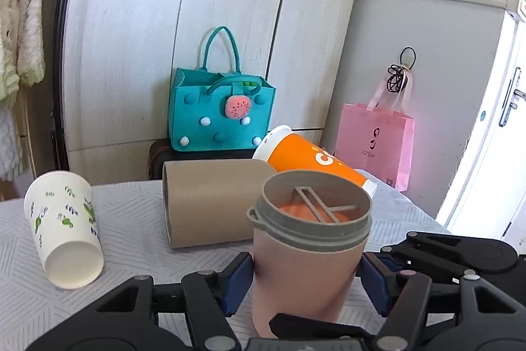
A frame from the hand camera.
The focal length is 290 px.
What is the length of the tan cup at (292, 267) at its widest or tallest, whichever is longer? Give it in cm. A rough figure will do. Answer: Approximately 8cm.
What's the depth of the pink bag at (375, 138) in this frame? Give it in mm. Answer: Roughly 986mm from the viewpoint.
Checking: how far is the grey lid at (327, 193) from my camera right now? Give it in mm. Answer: Its depth is about 171mm.
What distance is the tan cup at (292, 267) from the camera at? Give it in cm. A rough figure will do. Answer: Roughly 14cm.
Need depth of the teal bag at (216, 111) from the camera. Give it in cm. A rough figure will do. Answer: Looks like 74cm.
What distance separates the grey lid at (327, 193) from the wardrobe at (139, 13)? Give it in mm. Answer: I'd say 828mm.
